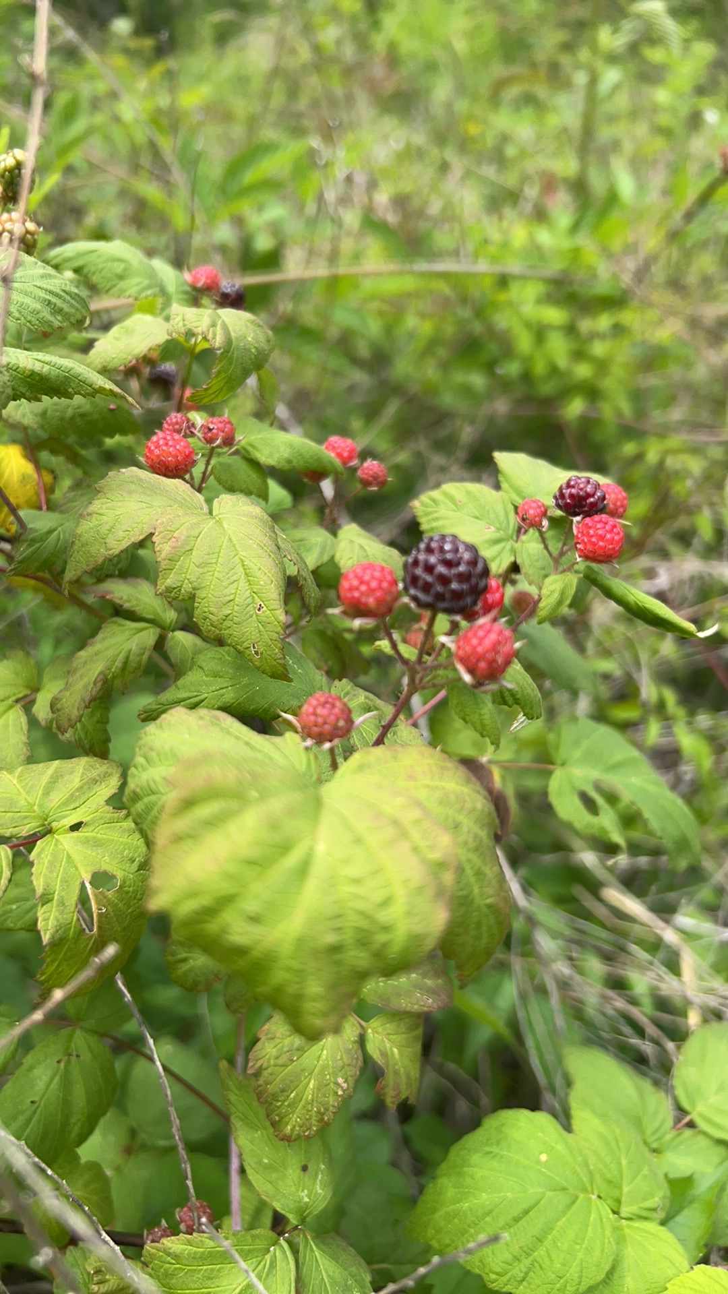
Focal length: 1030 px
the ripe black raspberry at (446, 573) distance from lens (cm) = 16
